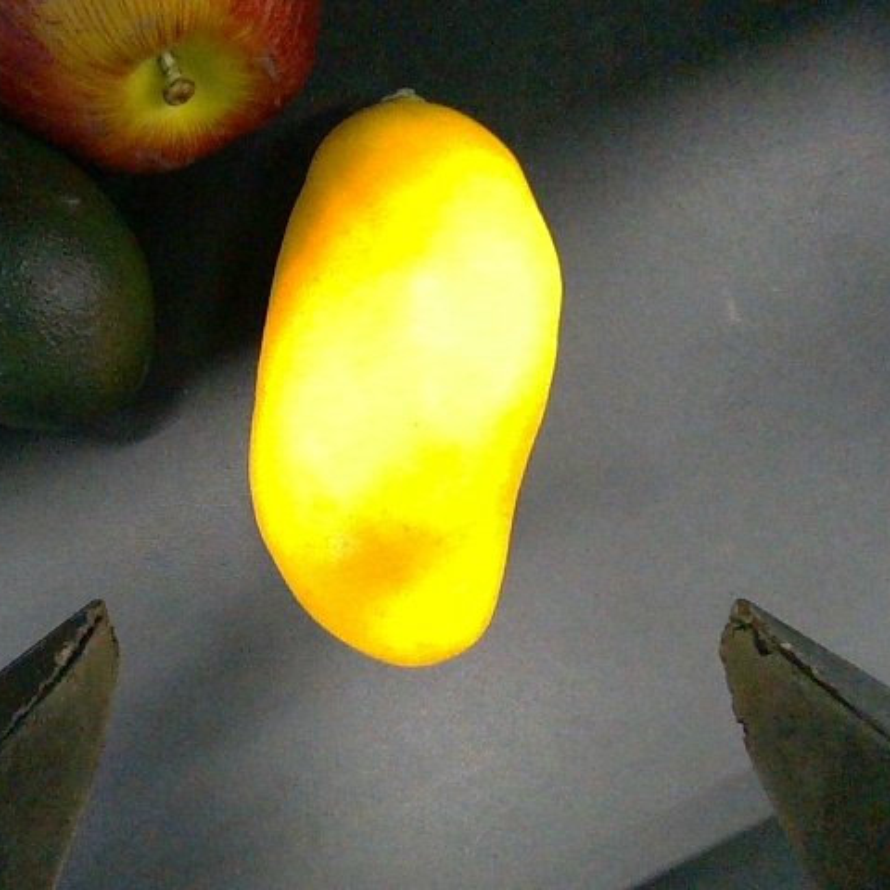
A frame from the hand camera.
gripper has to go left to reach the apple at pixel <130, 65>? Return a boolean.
true
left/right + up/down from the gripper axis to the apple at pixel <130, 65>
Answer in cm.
The gripper should go 5 cm to the left and 6 cm up.
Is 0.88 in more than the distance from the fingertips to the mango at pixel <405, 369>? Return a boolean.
false
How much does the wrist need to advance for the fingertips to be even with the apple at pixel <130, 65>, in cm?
8 cm ahead.
